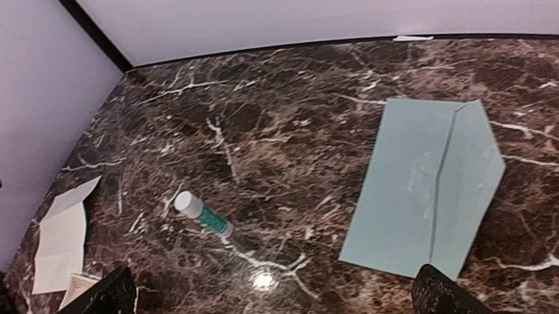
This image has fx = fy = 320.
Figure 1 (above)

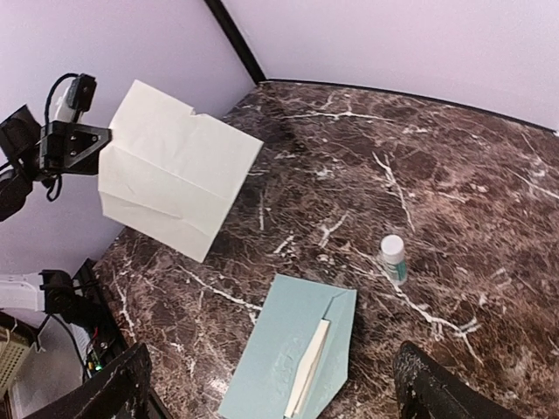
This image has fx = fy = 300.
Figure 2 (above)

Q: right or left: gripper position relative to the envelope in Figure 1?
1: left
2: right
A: 1
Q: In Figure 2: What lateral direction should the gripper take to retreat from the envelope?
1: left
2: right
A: 2
